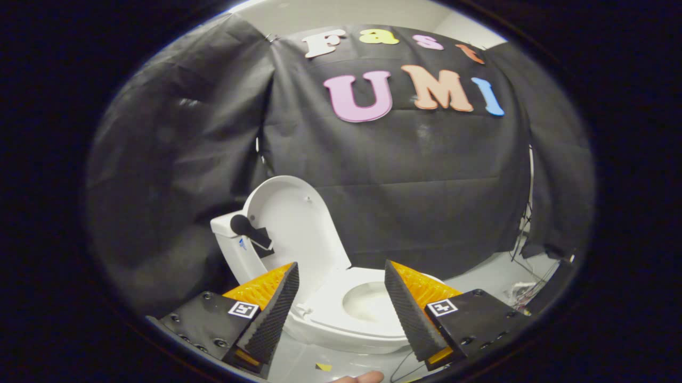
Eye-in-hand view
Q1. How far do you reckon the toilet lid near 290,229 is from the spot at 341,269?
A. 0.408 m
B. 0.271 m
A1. B. 0.271 m

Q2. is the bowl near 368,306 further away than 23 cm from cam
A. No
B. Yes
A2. B. Yes

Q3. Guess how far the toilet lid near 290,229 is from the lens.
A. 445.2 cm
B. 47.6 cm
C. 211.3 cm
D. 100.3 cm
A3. B. 47.6 cm

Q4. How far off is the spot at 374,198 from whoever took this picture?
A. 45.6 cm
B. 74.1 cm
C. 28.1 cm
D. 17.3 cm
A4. B. 74.1 cm

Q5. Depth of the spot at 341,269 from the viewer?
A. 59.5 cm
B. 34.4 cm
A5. A. 59.5 cm

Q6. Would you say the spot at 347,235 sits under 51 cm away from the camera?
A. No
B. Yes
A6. A. No

